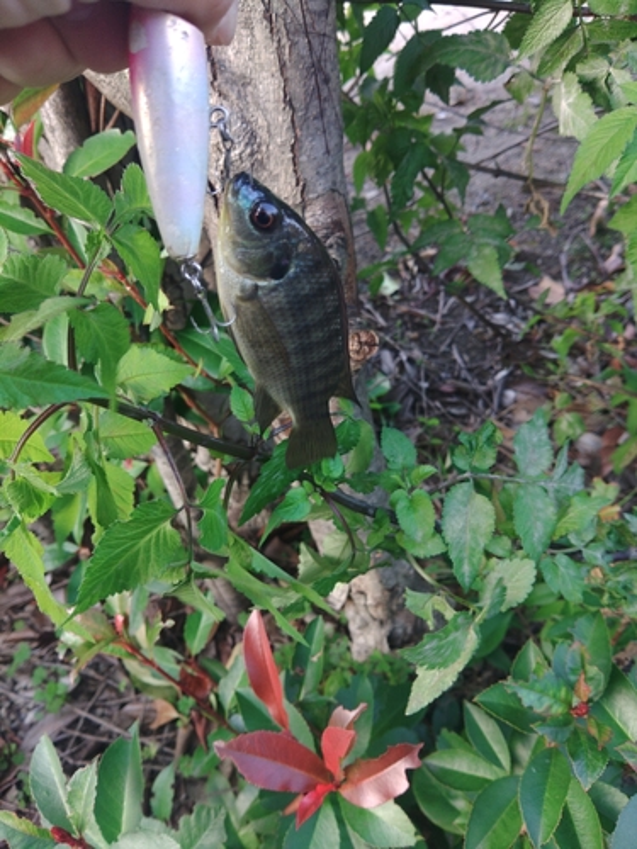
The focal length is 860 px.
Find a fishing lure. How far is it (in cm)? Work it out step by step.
Position in the image: (174, 129)
Endpoints: (160, 14), (214, 333)
Size in pixels = sqrt((214 - 160)^2 + (333 - 14)^2) = 324 px
True size ≈ 8.0 cm
Depth = focal length * true size / size in pixels = 860 * 8.0 / 324 = 21.2 cm
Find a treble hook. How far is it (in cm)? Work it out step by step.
Position in the image: (223, 138)
Endpoints: (219, 106), (226, 182)
Size in pixels = sqrt((226 - 219)^2 + (182 - 106)^2) = 76 px
True size ≈ 2.4 cm
Depth = focal length * true size / size in pixels = 860 * 2.4 / 76 = 27.2 cm
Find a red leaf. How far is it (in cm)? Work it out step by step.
Position in the image: (264, 669)
Endpoints: (250, 613), (282, 727)
Size in pixels = sqrt((282 - 250)^2 + (727 - 613)^2) = 118 px
True size ≈ 5.0 cm
Depth = focal length * true size / size in pixels = 860 * 5.0 / 118 = 36.4 cm
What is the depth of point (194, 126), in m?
0.214
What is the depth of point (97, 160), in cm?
31.8
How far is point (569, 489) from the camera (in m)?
0.337
